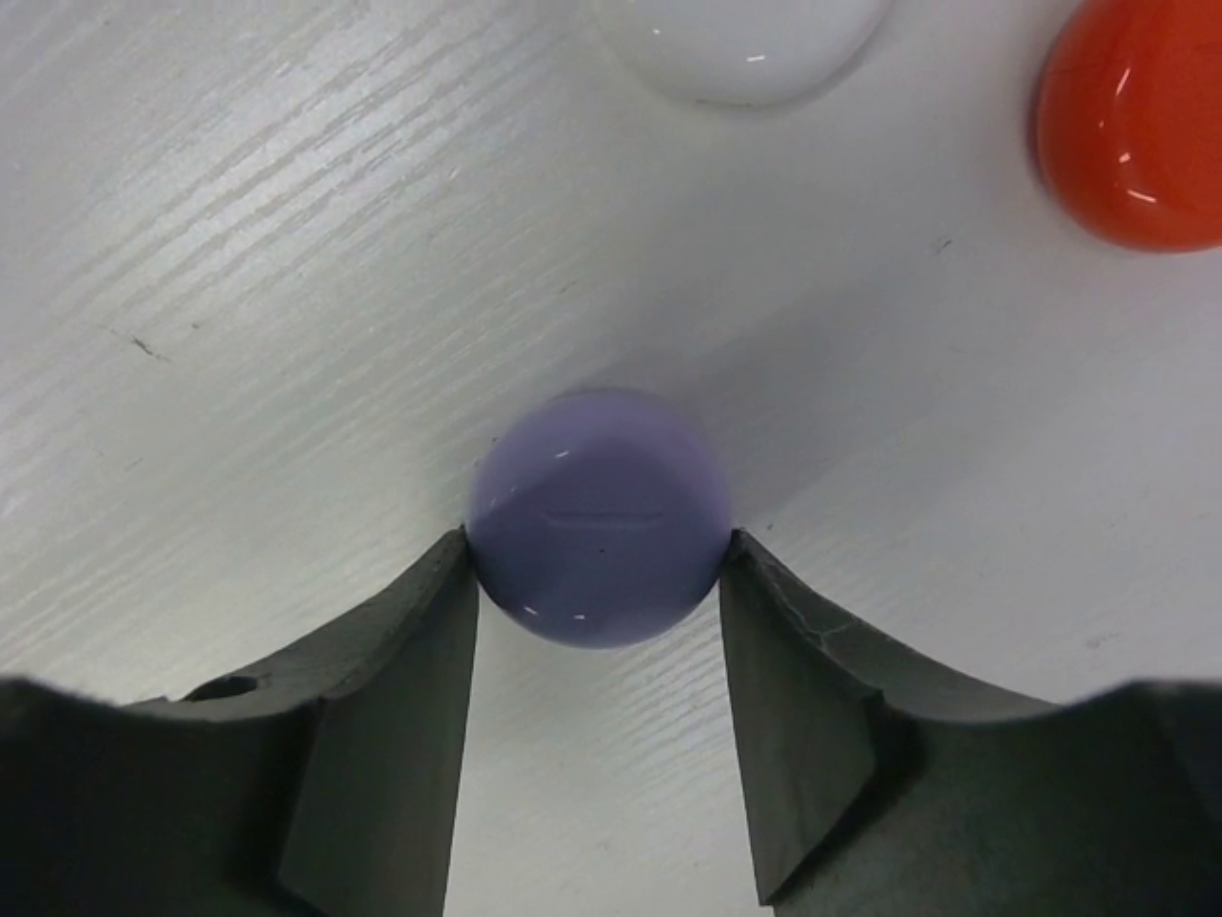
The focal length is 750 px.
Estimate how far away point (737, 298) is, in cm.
13.7
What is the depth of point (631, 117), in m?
0.126
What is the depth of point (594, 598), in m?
0.134
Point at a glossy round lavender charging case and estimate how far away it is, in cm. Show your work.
Pixel: (600, 497)
Edge pixels: (468, 519), (730, 519)
Size in pixels = 730 - 468 = 262 px
True size ≈ 4.7 cm
Depth = focal length · true size / size in pixels = 750 · 4.7 / 262 = 13.5 cm
